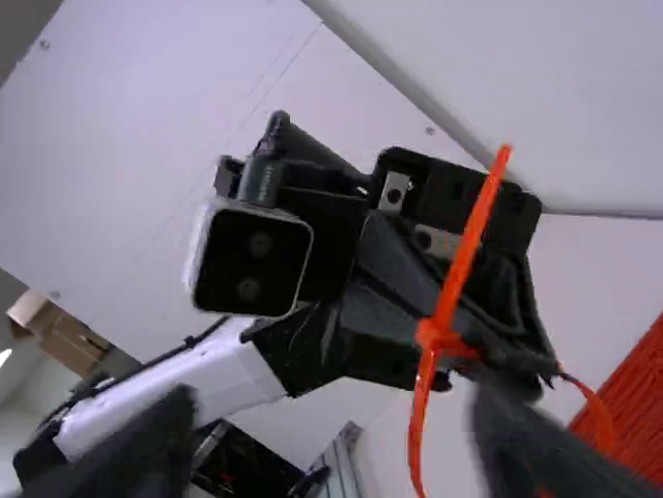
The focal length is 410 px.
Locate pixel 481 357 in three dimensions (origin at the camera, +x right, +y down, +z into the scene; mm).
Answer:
(36, 25, 99)

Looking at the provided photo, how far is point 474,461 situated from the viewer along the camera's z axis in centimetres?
59.1

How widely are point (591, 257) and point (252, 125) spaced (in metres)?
0.65

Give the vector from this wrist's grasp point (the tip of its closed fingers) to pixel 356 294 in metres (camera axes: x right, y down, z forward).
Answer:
(0.008, -0.020, 0.059)

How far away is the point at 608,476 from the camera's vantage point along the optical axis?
0.180ft

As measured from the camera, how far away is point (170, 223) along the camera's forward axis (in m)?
0.80

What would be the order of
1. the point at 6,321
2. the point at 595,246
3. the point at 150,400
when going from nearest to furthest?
the point at 150,400 → the point at 595,246 → the point at 6,321

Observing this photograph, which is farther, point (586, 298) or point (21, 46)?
point (21, 46)

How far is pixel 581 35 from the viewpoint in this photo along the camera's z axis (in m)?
0.46

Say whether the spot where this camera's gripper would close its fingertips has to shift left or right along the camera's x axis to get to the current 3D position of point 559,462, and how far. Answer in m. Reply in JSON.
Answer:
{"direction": "right", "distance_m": 0.033}

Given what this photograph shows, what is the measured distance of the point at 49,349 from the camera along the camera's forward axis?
2.35m

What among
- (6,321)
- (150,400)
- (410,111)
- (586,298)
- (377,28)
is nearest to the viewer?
(150,400)

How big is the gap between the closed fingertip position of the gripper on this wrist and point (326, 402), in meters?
0.85

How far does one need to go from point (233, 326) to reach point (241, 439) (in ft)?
5.96

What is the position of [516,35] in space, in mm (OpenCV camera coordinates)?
(239, -283, 523)

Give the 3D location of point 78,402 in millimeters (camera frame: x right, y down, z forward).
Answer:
(-207, 120, 326)

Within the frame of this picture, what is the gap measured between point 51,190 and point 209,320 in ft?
1.28

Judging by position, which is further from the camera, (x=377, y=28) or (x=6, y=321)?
(x=6, y=321)

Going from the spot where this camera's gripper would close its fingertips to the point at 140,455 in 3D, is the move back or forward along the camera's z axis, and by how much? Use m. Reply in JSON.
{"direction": "back", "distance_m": 0.028}

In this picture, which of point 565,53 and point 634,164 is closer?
point 565,53

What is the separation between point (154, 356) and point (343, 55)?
0.72 m

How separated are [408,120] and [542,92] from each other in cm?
29.6

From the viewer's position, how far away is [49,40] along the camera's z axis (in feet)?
2.43

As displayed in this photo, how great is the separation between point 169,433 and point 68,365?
281.0 centimetres

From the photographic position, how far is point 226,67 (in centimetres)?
77.4

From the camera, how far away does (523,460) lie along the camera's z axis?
0.228ft

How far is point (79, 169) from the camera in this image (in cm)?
77.0
